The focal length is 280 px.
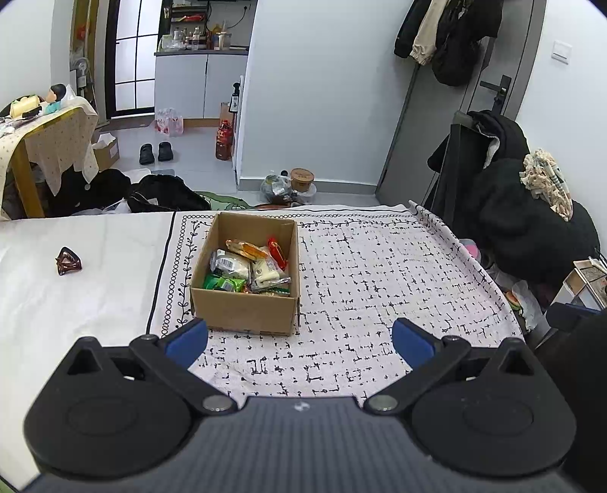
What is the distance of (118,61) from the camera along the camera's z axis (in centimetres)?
199.9

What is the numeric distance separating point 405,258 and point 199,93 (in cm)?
241.0

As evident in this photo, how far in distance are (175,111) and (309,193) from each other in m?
1.588

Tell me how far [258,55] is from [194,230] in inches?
43.09

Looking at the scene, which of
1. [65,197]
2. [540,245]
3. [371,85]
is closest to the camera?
[540,245]

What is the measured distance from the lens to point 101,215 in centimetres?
57.5

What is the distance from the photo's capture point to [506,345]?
0.073 meters

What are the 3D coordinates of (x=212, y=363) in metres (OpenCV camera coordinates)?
(-0.127, 0.161, 0.372)

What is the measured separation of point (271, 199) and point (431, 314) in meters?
1.171

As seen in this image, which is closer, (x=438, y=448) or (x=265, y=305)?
(x=438, y=448)

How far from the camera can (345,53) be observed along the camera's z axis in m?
1.201

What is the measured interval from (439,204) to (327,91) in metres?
0.974

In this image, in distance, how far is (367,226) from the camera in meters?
0.701

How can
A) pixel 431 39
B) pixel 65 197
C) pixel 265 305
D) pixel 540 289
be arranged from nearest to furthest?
pixel 265 305 → pixel 540 289 → pixel 431 39 → pixel 65 197

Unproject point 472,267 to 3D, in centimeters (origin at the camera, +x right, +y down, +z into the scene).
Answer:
(41.2, 3.7, 58.5)

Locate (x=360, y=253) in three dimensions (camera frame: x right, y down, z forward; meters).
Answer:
(0.135, 0.002, 0.625)

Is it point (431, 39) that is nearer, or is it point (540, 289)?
point (540, 289)

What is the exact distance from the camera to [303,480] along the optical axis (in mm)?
37

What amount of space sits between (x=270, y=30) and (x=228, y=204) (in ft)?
3.158

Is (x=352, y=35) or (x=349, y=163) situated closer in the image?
(x=352, y=35)

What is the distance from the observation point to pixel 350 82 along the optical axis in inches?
52.28

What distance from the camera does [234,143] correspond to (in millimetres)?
1723

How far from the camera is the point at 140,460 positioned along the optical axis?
0.118 ft
